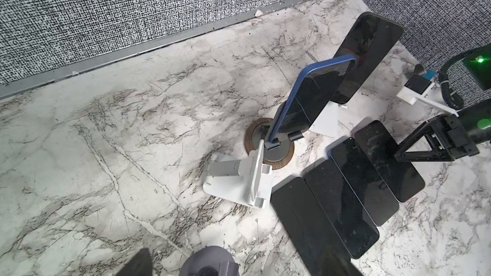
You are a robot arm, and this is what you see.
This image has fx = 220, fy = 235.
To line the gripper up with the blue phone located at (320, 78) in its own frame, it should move 9.3 centimetres to the right and 3.2 centimetres up.
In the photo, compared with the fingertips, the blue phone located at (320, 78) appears higher.
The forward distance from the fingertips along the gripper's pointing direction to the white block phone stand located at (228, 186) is 20.8 centimetres.
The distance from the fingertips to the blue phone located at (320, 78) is 20.2 centimetres.
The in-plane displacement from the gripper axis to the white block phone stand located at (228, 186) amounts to 0.9 centimetres to the left and 13.0 centimetres down.
